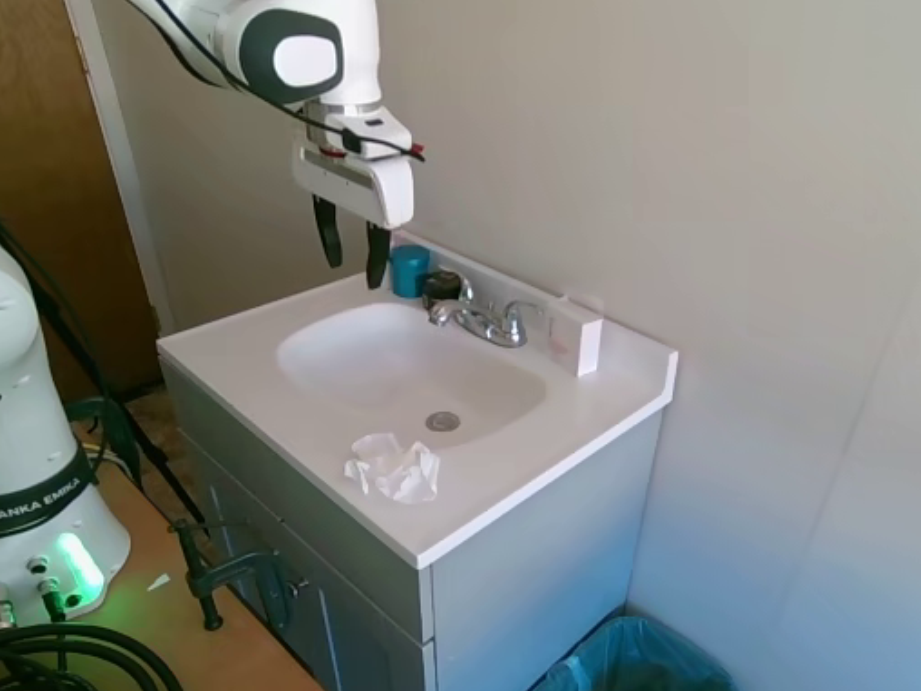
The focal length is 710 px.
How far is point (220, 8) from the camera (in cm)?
68.6
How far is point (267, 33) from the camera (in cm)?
66.2
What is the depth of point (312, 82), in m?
0.708
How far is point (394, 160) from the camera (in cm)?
78.7
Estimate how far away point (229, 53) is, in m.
0.680
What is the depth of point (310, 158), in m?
0.867
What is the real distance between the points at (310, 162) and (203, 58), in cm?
17.1
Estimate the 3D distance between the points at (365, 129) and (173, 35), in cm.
20.5
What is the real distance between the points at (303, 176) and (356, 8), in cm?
22.6
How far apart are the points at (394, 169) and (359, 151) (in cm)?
4.1
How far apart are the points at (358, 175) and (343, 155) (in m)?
0.027
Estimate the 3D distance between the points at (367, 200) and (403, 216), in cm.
4.7
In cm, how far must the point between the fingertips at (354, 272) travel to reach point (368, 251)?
6.9
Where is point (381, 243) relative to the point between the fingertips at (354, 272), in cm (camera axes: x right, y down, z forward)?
4.8, -2.2, -6.3
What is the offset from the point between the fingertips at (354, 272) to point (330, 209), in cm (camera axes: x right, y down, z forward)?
-2.5, -7.6, -2.3
